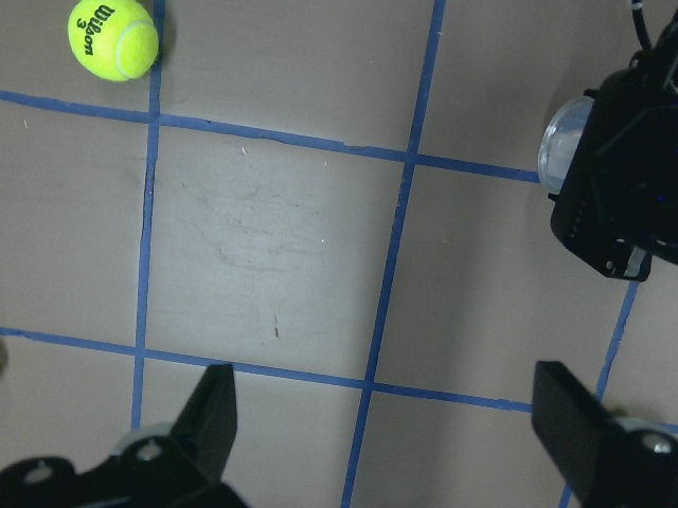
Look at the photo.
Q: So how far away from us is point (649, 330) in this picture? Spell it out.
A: Twenty inches
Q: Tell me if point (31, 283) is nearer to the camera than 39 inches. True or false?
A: True
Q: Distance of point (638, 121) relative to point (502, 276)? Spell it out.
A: Nine inches
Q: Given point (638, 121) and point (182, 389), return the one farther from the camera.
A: Point (182, 389)
